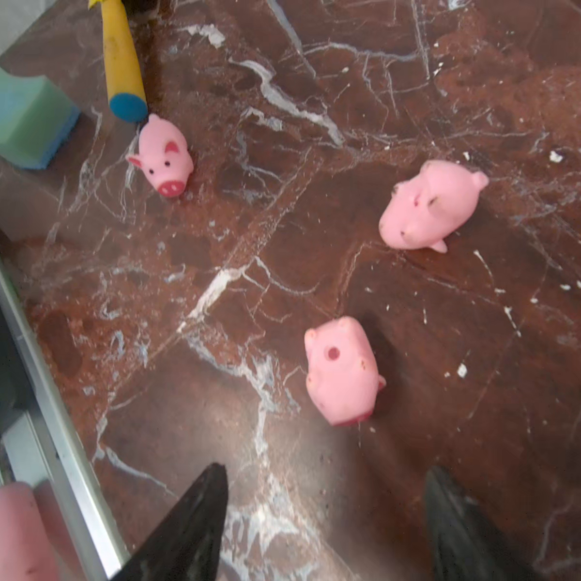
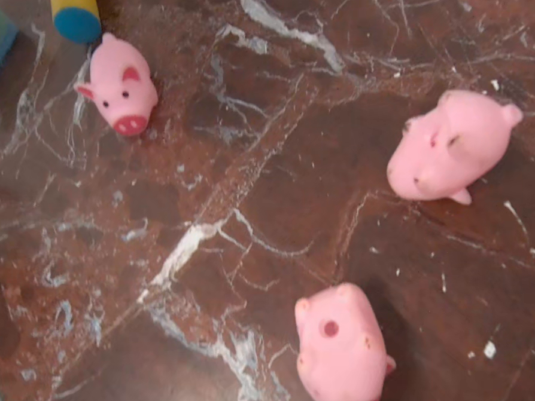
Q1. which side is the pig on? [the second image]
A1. right

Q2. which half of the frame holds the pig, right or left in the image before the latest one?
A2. right

